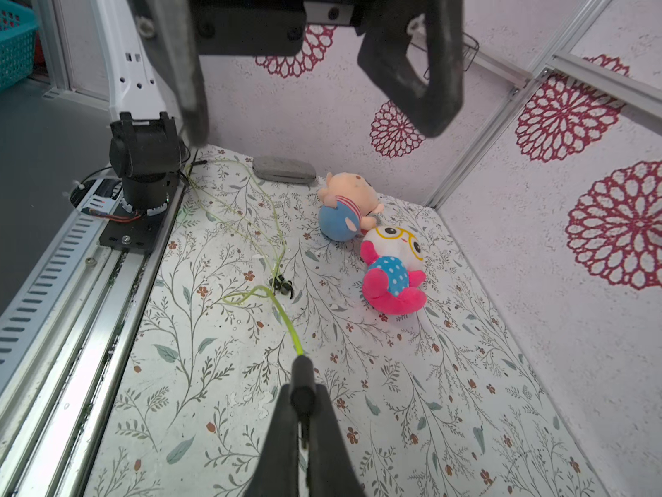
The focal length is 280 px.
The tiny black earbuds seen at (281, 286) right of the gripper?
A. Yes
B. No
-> B
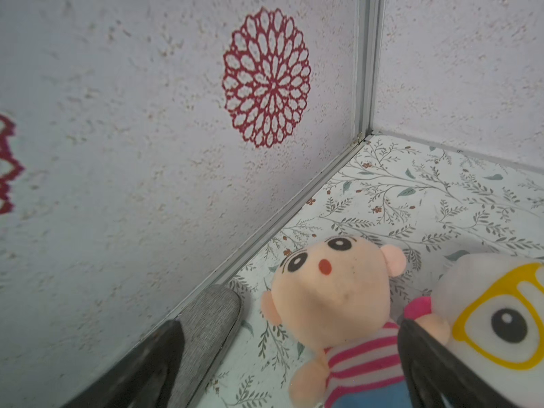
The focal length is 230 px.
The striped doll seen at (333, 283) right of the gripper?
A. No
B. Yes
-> B
